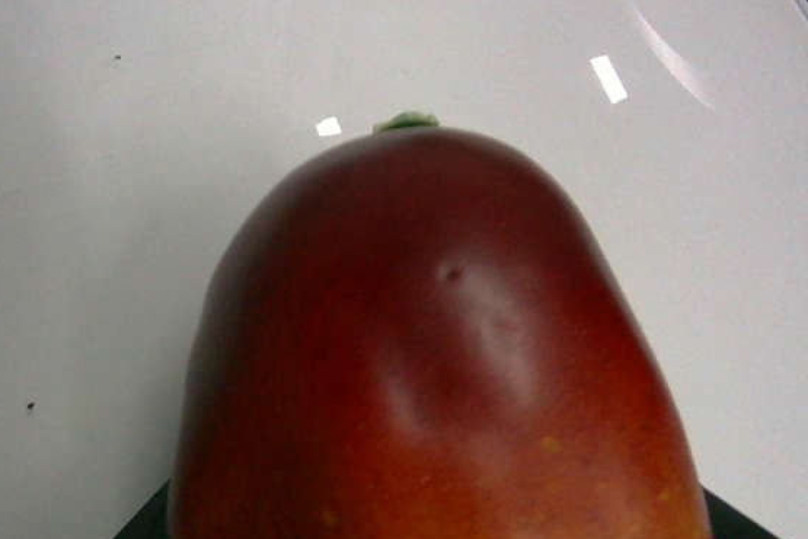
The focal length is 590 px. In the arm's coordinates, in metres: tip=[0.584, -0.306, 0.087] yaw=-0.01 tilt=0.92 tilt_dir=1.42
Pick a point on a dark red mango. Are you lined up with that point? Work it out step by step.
Dark red mango: pixel (434, 449)
Going straight down, the gripper lands at: (408, 435)
Offset right in the image ≈ -0.008 m (measured parallel to the ground, though from here the point appears right of the landing spot)
Offset up in the image ≈ -0.008 m
Image right, in the arm's axes = (cos(yaw), sin(yaw)) = (cos(-0.01), sin(-0.01)) = (1.000, -0.010)
Image up, in the arm's axes = (-sin(yaw), cos(yaw)) = (0.010, 1.000)
Move = offset right × image right + offset up × image up = -0.008 × (1.000, -0.010) + (-0.008) × (0.010, 1.000) = (-0.008, -0.008) m
Goal = tip + move = (0.584, -0.306) + (-0.008, -0.008) = (0.576, -0.314) m
Distance to move = √((-0.008)² + (-0.008)²) = 0.011 m
Lined up (within 0.02 m)? 0.011 < 0.02, so yes
